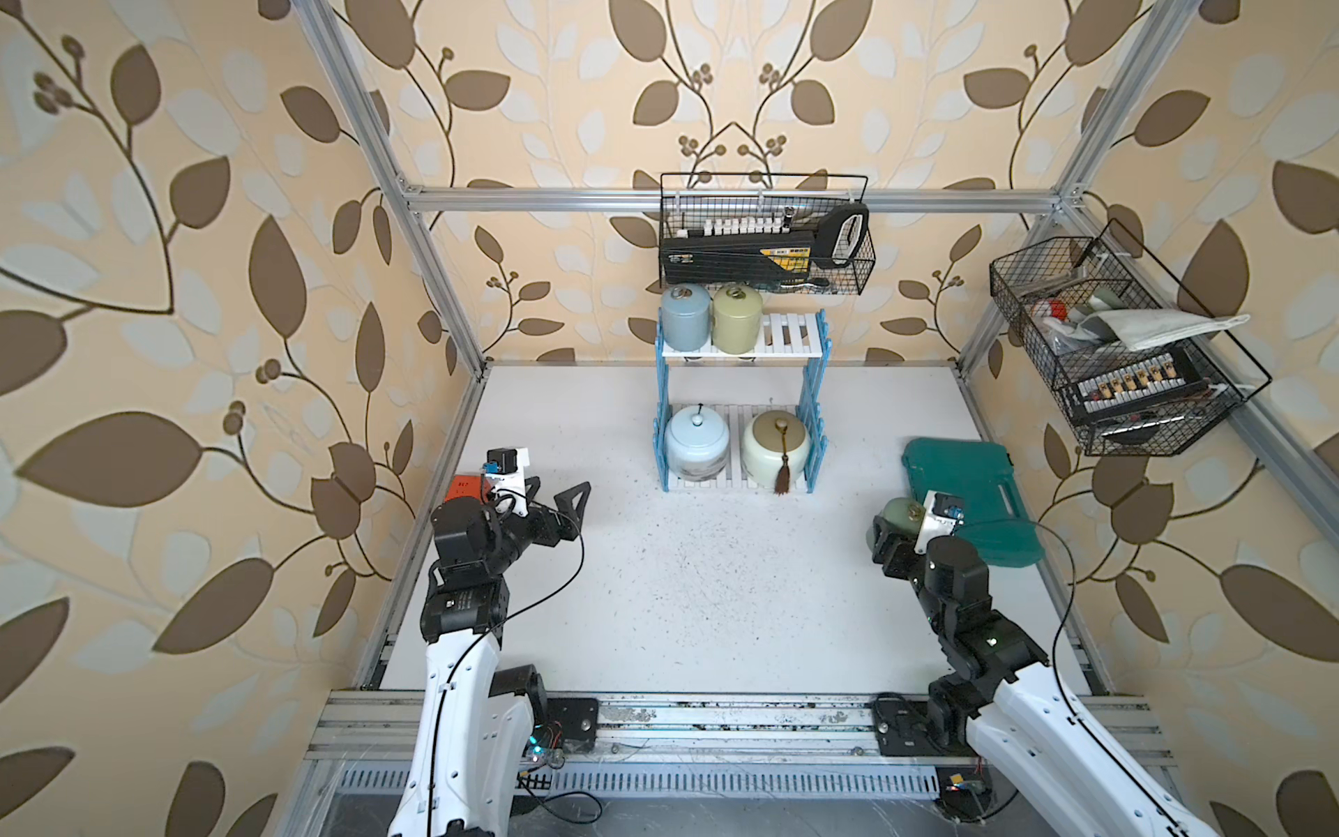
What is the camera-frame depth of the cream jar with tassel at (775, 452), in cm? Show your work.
Physical size ≈ 16.2 cm
Opposite edges: (775, 409), (775, 494)
Apparent size = 494 - 409 = 85 px
Focal length ≈ 510 px
Distance from the camera = focal length · physical size / apparent size = 510 · 16.2 / 85 = 97.2 cm
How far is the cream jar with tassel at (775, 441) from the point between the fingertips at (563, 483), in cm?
38.5
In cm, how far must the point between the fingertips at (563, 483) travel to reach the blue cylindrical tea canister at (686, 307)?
33.3
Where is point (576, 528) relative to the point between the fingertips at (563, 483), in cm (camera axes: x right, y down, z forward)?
3.7, 5.2, -7.7
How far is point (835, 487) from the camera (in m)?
1.021
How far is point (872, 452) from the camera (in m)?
1.067
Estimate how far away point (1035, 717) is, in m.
0.528
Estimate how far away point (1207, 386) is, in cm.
63.2
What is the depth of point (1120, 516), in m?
0.840
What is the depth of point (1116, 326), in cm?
66.5
